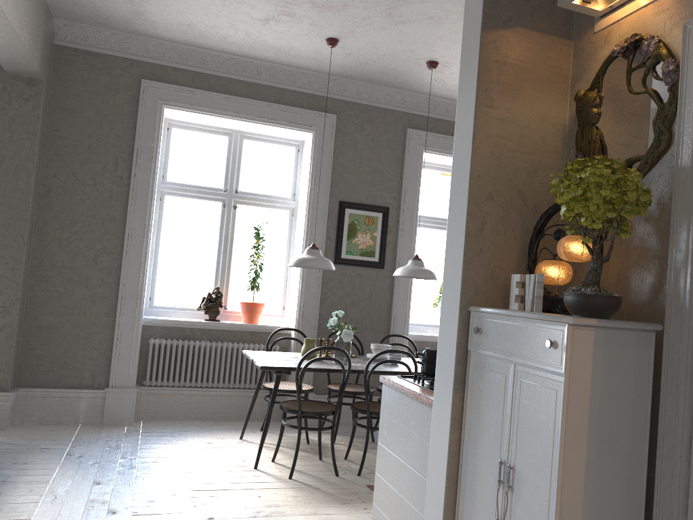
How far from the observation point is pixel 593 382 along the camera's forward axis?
1.87 m

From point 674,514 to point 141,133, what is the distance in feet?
15.8

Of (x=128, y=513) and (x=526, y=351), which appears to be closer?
(x=526, y=351)

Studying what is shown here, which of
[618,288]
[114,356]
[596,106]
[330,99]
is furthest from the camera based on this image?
[330,99]

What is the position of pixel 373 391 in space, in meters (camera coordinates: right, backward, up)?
(0.01, -5.24, -1.15)

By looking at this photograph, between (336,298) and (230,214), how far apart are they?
1315 millimetres

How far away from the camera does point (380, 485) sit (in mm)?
3196

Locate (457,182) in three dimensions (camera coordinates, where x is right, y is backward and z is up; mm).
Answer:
(365, -2580, 334)

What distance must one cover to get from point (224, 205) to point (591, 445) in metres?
4.59

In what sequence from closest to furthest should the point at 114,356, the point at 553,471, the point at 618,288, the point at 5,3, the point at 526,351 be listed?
the point at 553,471, the point at 526,351, the point at 618,288, the point at 5,3, the point at 114,356

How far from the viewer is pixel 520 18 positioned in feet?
8.43

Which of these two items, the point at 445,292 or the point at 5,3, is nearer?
the point at 445,292

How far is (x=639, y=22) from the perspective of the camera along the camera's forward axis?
2.29 metres

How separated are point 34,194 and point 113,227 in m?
0.64

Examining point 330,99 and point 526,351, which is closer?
point 526,351

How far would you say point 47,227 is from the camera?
4.96m

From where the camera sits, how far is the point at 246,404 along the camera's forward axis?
5673 mm

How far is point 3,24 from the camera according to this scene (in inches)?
147

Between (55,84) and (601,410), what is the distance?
196 inches

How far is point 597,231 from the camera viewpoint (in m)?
2.12

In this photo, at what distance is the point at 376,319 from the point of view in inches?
233

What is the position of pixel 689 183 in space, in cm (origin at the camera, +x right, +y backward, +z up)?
(102, -192, 24)

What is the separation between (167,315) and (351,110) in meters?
2.63
